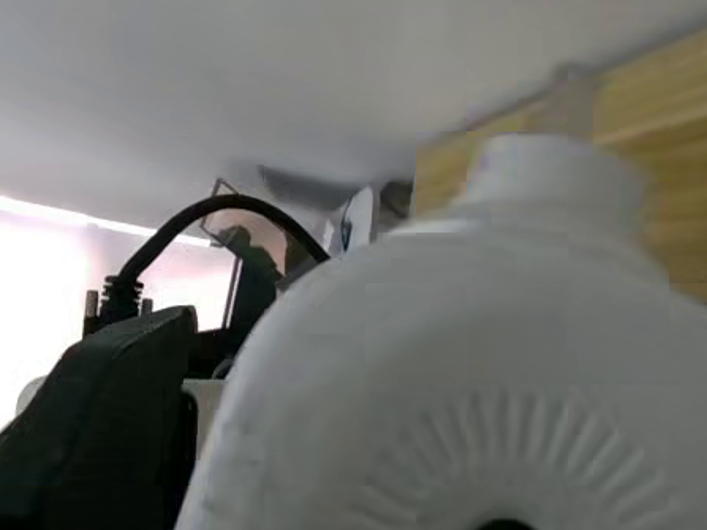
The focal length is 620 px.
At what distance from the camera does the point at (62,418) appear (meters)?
0.064 meters
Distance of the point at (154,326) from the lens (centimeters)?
9.1 centimeters
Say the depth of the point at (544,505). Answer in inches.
2.4 inches
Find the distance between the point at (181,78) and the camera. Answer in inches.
22.8 inches
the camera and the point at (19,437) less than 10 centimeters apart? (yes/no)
yes
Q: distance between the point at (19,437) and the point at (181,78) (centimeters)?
56.6 centimeters
